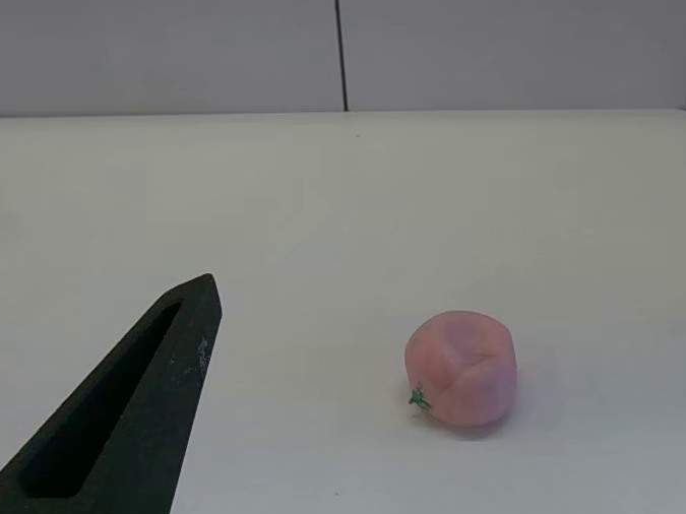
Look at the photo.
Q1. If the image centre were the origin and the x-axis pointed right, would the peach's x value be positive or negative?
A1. Positive

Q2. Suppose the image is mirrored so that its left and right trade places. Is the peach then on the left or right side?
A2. Left

